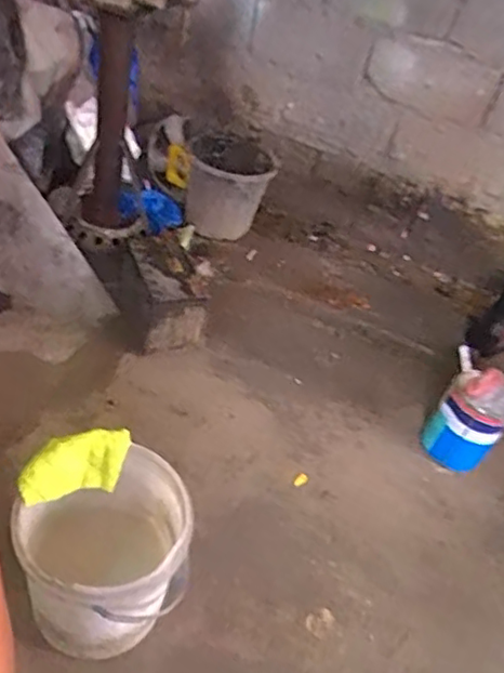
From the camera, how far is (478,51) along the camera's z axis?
1.88m

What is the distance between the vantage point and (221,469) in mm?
1595

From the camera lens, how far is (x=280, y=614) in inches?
53.73

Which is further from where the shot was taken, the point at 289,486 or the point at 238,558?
the point at 289,486

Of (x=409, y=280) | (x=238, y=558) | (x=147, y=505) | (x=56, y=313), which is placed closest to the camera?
(x=147, y=505)

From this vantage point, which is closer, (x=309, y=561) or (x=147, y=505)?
(x=147, y=505)

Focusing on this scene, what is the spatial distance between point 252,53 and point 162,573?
5.747ft

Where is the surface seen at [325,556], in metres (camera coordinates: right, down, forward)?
(0.159, 0.483, 1.471)

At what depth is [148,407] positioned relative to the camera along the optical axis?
5.620 ft

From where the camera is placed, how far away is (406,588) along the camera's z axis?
1432mm

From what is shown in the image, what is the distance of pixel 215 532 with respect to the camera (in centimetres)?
147.6

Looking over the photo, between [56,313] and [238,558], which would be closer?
[238,558]

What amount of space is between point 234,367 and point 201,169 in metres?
0.73

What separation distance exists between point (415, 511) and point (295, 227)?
1212 millimetres

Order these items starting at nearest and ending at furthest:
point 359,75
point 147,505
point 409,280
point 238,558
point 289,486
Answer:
point 147,505 → point 238,558 → point 289,486 → point 359,75 → point 409,280

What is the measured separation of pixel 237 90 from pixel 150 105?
12.48 inches

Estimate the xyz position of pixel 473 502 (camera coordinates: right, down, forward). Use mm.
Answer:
(529, 397, 1622)

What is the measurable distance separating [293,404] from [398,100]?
1.03 meters

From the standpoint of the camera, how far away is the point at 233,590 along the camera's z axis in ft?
4.53

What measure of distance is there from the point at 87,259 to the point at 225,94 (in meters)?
0.86

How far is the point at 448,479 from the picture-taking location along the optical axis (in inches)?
65.16

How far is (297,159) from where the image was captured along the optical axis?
7.767 ft

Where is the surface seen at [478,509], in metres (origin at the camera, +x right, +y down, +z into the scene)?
(0.539, 0.410, 1.614)
